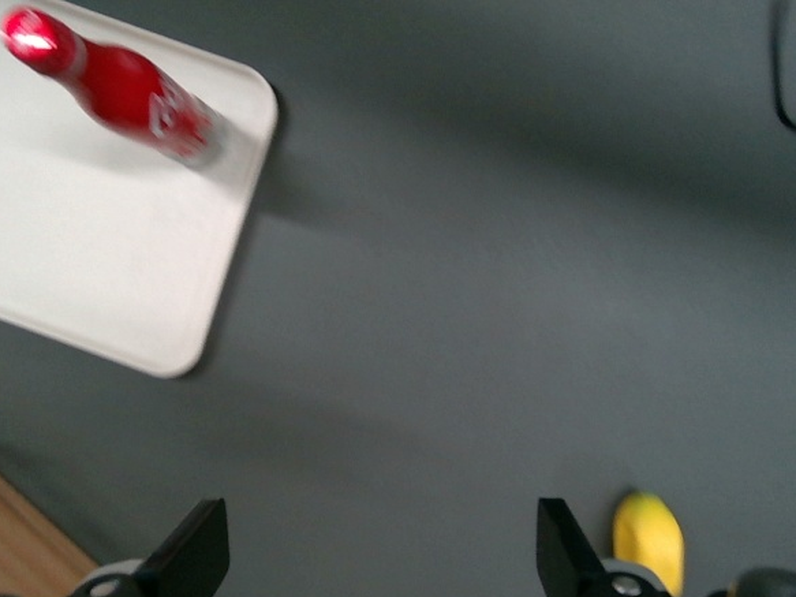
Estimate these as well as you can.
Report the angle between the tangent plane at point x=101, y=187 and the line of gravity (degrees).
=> Roughly 90 deg
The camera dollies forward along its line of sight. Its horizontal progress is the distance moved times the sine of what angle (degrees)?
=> Roughly 3 deg
